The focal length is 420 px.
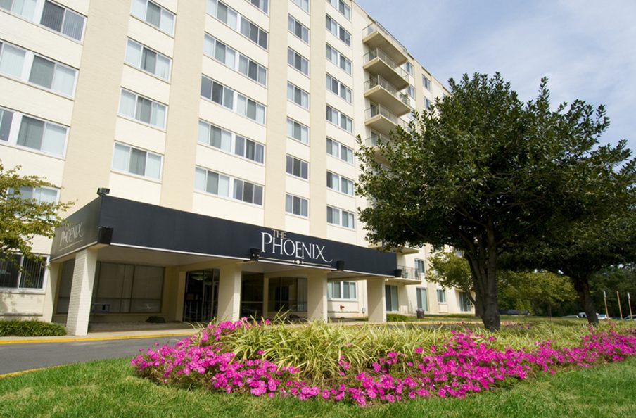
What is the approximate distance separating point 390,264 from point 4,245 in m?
20.5

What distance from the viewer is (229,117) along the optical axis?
2528cm

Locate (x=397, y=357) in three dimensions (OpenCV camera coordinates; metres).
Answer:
(1.26, 2.36, 6.74)

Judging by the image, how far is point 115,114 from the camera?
20188mm

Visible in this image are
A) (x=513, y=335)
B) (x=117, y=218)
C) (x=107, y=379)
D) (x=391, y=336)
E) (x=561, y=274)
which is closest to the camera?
(x=107, y=379)

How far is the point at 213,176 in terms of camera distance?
23.5 meters

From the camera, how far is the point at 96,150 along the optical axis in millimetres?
19203

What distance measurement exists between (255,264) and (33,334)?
1064 centimetres

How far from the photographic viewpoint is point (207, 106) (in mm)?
24172

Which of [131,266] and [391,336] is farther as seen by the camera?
[131,266]

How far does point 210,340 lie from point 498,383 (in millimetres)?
4656

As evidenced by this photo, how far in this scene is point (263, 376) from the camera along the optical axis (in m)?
5.73

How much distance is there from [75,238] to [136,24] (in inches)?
482

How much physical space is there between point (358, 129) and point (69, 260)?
946 inches

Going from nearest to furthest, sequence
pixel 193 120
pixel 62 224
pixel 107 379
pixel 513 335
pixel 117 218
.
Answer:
pixel 107 379 < pixel 513 335 < pixel 117 218 < pixel 62 224 < pixel 193 120

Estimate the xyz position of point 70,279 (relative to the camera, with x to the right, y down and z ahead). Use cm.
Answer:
(-1229, 348, 2106)

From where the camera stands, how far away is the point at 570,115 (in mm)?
13016

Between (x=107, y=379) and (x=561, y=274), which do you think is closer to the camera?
(x=107, y=379)

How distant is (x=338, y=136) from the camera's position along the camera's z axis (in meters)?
34.0

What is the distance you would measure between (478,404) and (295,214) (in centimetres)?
2320

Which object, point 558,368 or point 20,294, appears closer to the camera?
point 558,368

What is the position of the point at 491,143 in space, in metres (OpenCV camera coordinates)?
(5.12, -1.92, 12.51)

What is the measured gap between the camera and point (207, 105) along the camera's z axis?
2420cm
